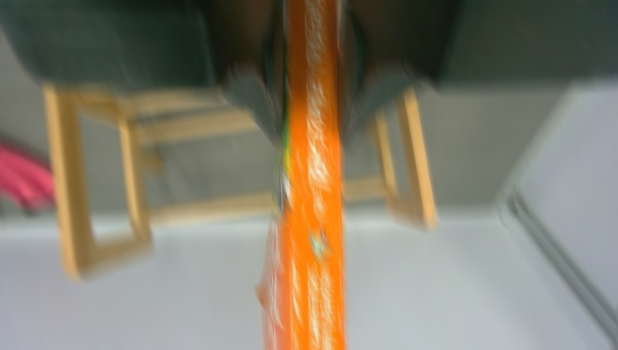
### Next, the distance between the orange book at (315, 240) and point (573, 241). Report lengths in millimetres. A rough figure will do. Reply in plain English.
~703 millimetres

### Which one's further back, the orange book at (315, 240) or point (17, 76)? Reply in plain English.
The farther one is point (17, 76).

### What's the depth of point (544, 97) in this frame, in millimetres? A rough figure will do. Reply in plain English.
The camera is 510 millimetres from point (544, 97).

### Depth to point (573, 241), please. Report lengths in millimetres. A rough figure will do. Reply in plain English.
It's roughly 597 millimetres from the lens.

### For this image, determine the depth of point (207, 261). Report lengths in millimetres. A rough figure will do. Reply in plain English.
578 millimetres or so.

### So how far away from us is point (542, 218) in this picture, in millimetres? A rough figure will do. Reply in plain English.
665 millimetres, roughly.

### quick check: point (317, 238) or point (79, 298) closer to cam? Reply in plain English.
Looks like point (317, 238).

